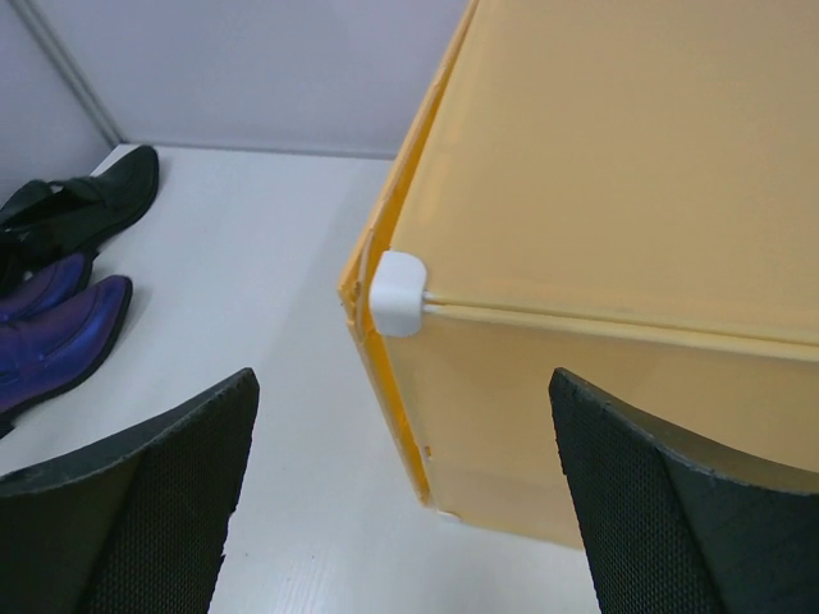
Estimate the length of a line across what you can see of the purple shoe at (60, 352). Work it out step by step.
Physical size ≈ 10.0 cm
Edge pixels: (37, 317), (80, 381)
Size in pixels = √((80 − 37)² + (381 − 317)²) = 77 px
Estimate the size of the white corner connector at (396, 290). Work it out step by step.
Physical size ≈ 3.5 cm
Edge pixels: (392, 335), (401, 252)
Size in pixels = √((401 − 392)² + (335 − 252)²) = 83 px
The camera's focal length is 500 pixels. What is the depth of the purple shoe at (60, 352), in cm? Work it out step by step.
Distance = focal length × physical size / size in pixels = 500 × 10.0 / 77 = 64.9 cm
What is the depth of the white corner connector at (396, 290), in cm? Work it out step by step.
Distance = focal length × physical size / size in pixels = 500 × 3.5 / 83 = 21.1 cm
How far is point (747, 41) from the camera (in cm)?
28.0
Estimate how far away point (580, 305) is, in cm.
18.9
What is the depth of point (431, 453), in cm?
34.0
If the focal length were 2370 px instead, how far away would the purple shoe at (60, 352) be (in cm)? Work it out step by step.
Distance = focal length × physical size / size in pixels = 2370 × 10.0 / 77 = 307.8 cm
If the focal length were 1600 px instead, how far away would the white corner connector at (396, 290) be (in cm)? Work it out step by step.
Distance = focal length × physical size / size in pixels = 1600 × 3.5 / 83 = 67.5 cm
